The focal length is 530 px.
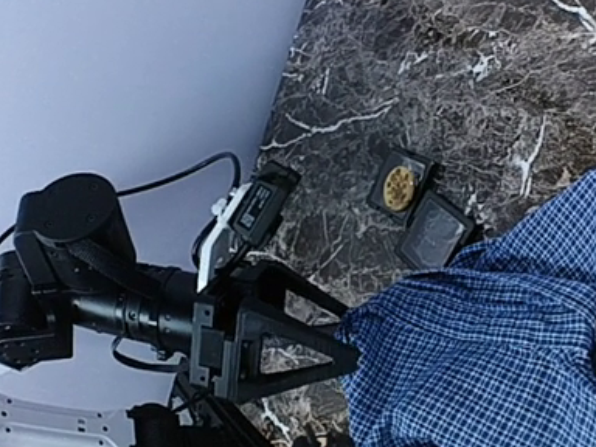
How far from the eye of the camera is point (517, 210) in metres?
0.404

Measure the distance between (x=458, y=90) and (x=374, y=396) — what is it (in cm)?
29.6

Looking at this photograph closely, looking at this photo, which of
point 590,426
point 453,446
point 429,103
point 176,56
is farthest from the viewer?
point 176,56

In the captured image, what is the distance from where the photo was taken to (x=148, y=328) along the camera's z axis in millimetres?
347

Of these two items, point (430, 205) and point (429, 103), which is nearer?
point (430, 205)

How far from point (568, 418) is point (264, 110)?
665 millimetres

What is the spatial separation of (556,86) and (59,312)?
0.423 meters

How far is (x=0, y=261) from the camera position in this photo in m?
0.362

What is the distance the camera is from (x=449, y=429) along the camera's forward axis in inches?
12.08

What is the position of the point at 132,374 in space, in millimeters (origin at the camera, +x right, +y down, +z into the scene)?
(-269, 248, 817)

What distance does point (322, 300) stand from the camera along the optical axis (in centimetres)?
38.4

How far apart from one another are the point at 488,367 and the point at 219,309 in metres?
0.172

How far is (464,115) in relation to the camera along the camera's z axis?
474 mm

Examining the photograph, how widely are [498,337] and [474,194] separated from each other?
0.161 metres

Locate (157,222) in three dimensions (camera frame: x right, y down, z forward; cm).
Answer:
(-20.8, 0.0, 77.1)

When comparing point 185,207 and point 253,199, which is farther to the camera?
point 185,207

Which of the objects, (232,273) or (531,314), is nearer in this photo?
(531,314)

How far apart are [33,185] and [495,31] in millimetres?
610

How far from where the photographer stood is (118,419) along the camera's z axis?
57.7 centimetres

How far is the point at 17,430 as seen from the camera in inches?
19.49

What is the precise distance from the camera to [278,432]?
603 millimetres

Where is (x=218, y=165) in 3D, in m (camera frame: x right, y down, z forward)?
(-0.122, -0.088, 0.804)

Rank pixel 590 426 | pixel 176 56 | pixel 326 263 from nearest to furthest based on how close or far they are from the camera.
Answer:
1. pixel 590 426
2. pixel 326 263
3. pixel 176 56
